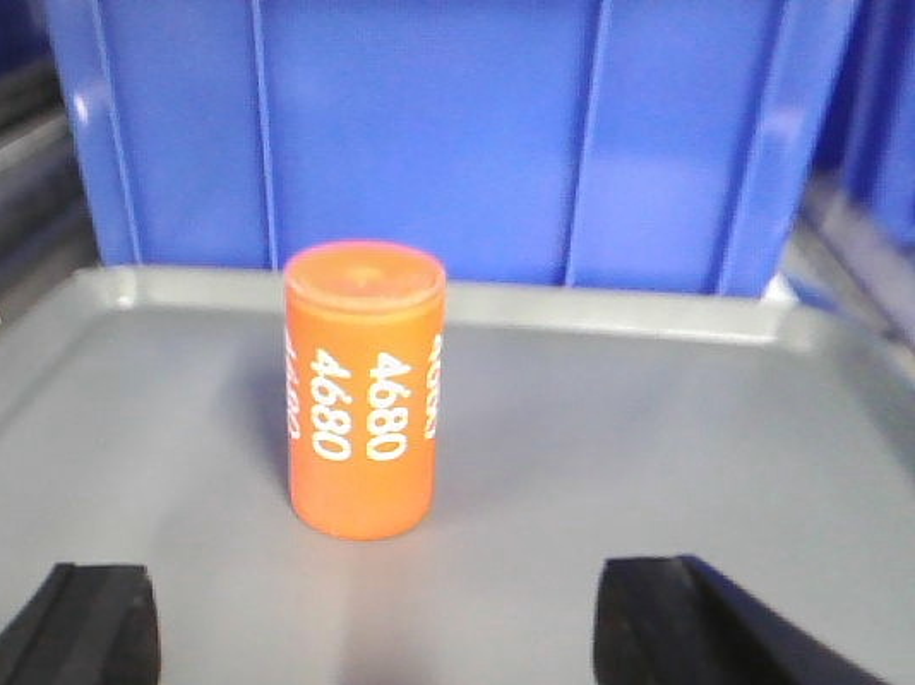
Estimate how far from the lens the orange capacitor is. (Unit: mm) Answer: 234
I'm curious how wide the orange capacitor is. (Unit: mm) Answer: 45
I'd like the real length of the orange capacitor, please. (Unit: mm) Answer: 91
